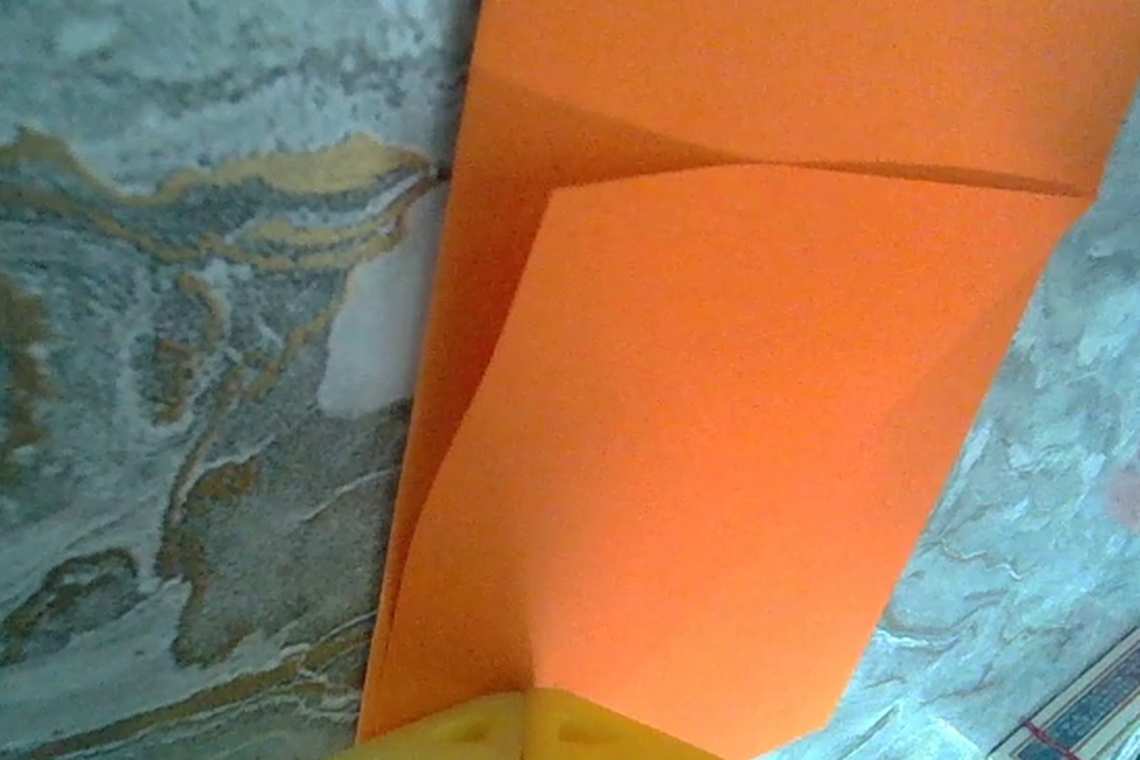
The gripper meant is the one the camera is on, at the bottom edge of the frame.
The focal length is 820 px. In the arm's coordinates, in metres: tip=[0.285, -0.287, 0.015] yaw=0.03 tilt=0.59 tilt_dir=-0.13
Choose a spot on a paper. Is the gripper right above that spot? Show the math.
Paper: at (721, 410)
Where the gripper would land: (510, 730)
Error right in the picture ≈ 0.026 m
Error up in the picture ≈ 0.035 m
Picture right, in the arm's axes = (cos(yaw), sin(yaw)) = (cos(0.03), sin(0.03)) = (1.000, 0.030)
Picture up, in the arm's axes = (-sin(yaw), cos(yaw)) = (-0.030, 1.000)
Move = error right * picture right + error up * picture up = 0.026 * (1.000, 0.030) + 0.035 * (-0.030, 1.000) = (0.025, 0.036) m
Goal = tip + move = (0.285, -0.287) + (0.025, 0.036) = (0.310, -0.251) m
Length of the move = sqrt(0.025^2 + 0.036^2) = 0.044 m
Lined up (within 0.02 m)? 0.044 >= 0.02, so no
